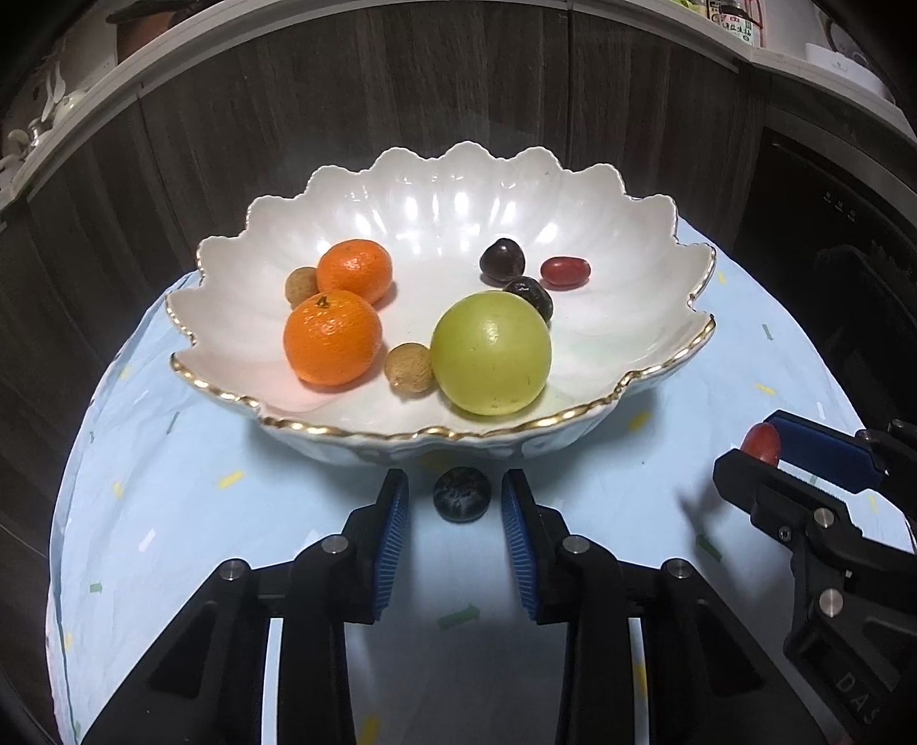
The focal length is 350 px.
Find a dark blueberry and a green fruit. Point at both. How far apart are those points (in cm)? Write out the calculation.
Dark blueberry: pixel (463, 490), depth ≈ 12.3 cm
Green fruit: pixel (492, 342), depth ≈ 12.1 cm
Gap across the image ≈ 5.3 cm
Depth gap = 12.3 - 12.1 = 0.2 cm
Distance = sqrt(gap across the image^2 + depth gap^2) = sqrt(5.3^2 + 0.2^2) = 5.3 cm
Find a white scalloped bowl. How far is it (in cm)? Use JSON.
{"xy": [631, 324], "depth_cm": 15.8}
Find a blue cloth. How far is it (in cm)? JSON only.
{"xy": [173, 485], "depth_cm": 13.3}
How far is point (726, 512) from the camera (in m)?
0.11
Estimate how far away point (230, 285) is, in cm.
17.2
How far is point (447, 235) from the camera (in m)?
0.26
